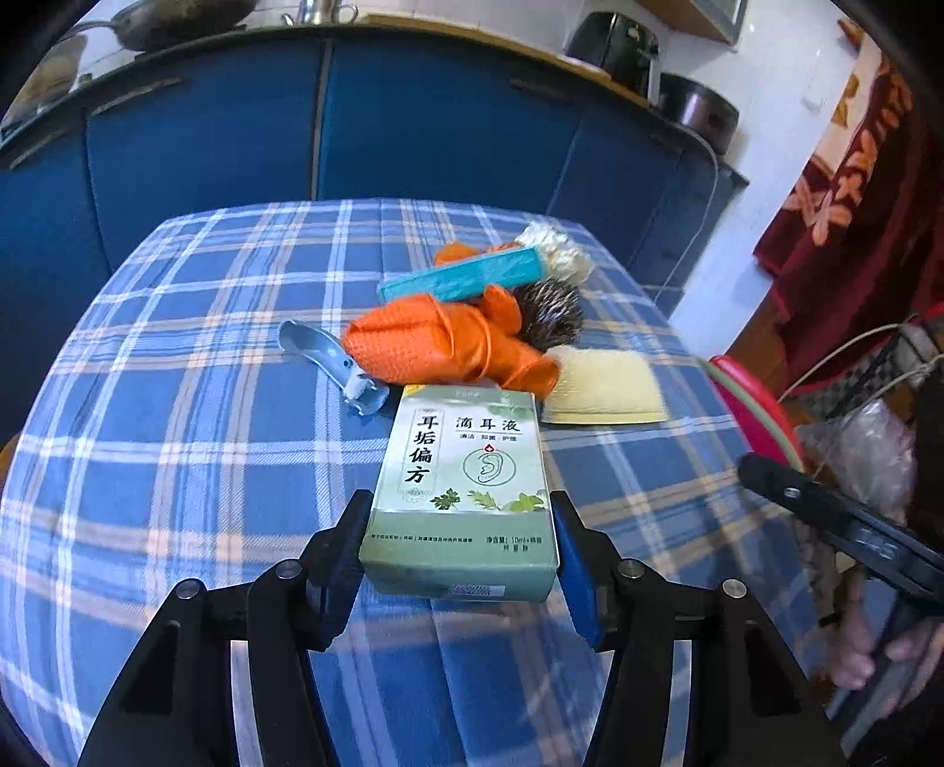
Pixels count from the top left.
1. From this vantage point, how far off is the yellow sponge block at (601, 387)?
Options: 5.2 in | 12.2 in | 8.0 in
8.0 in
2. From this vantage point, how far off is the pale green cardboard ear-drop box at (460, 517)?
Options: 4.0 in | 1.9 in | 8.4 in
4.0 in
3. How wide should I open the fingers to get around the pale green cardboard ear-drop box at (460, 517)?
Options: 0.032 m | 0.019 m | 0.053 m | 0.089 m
0.053 m
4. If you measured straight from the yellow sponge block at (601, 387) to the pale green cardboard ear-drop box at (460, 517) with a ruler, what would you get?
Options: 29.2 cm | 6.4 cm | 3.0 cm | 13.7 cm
13.7 cm
